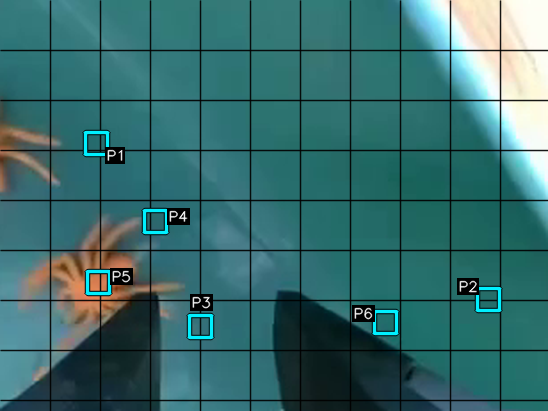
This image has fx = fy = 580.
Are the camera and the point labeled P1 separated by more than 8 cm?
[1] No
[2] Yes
2

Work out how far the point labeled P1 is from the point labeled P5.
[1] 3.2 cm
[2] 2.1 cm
1

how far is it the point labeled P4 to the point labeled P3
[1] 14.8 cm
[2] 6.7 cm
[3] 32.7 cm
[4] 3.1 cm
4

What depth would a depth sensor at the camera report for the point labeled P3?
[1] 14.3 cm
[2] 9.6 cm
1

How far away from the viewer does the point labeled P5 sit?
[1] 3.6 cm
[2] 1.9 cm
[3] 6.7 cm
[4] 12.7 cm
4

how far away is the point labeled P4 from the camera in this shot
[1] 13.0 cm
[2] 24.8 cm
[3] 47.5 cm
1

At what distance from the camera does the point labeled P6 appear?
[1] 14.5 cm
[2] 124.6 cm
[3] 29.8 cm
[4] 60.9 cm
1

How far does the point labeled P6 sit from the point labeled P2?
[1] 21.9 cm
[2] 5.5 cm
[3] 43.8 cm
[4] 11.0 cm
2

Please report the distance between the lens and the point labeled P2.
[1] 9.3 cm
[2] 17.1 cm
1

